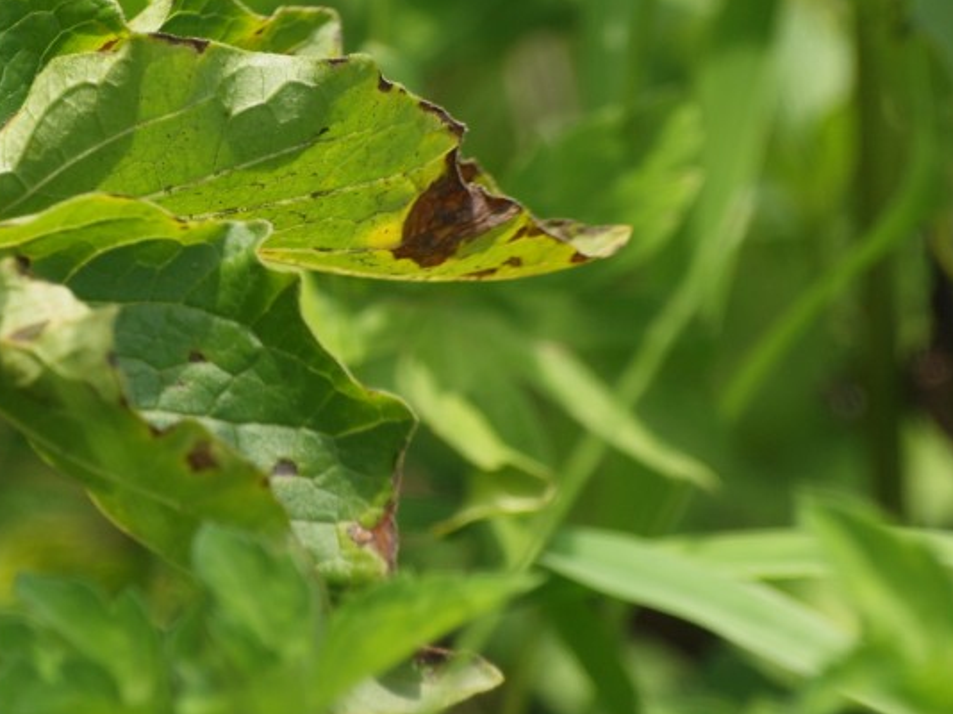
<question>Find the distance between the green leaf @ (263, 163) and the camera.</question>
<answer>282 mm</answer>
